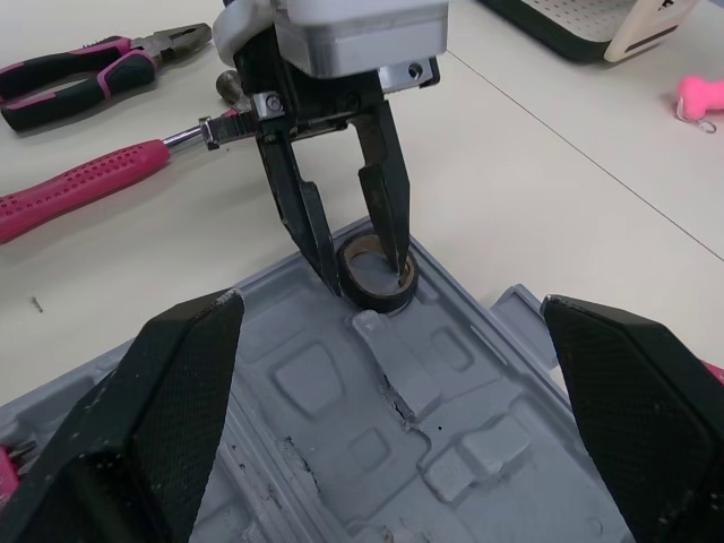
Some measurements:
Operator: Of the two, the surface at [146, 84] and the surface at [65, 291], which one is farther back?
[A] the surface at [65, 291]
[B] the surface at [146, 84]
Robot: B
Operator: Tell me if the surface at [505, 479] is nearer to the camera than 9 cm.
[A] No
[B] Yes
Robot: A
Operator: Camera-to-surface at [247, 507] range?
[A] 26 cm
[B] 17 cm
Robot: B
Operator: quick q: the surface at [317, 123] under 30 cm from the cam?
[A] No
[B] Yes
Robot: B
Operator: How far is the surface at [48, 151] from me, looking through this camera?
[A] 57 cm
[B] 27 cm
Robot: B
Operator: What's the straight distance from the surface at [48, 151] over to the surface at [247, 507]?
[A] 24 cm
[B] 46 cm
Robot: A
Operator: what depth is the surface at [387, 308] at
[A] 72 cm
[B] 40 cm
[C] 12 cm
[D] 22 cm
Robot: D
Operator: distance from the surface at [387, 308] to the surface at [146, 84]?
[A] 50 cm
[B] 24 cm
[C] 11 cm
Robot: B
